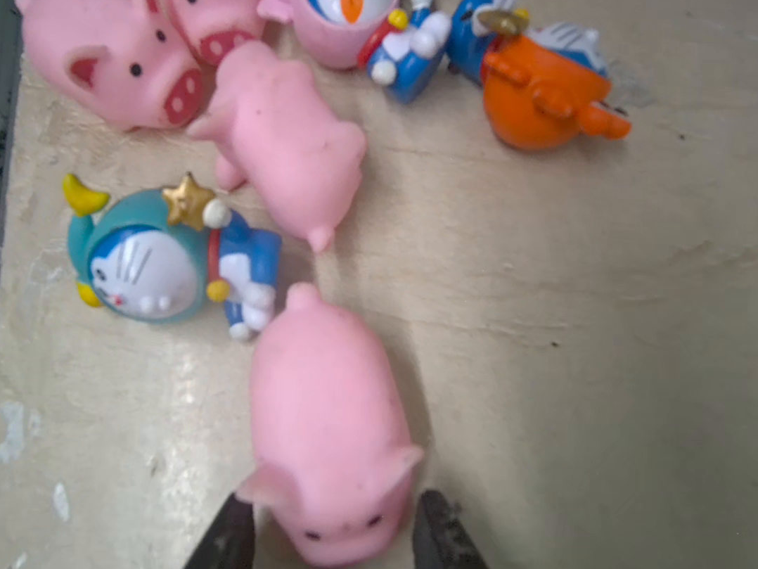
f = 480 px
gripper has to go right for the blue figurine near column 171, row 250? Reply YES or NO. NO.
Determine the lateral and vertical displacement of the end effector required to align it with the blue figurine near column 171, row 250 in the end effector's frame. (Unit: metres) Left 0.033 metres, up 0.043 metres.
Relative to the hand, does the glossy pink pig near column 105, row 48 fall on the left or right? Left.
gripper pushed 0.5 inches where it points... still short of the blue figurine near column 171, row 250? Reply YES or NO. YES.
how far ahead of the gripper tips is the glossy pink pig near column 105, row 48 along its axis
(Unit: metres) Around 0.065 metres.
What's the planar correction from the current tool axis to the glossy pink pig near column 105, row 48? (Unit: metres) Left 0.055 metres, up 0.077 metres.
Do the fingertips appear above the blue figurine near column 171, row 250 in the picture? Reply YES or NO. NO.
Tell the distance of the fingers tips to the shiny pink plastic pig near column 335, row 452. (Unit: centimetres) Around 1.9 centimetres.
